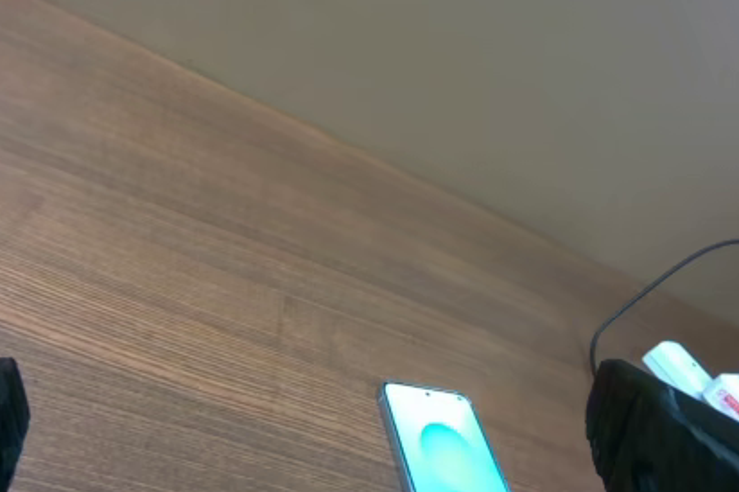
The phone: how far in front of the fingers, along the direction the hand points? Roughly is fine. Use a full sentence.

In the gripper's forward direction, the gap from the tips to the phone measures 0.16 meters.

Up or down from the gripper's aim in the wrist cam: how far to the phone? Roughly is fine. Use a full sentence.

In the gripper's frame, the phone's up/down displacement from the approach line is 0.21 meters down.

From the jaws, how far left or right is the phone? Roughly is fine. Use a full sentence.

The side offset from the fingertips to the phone works out to 0.07 meters to the right.

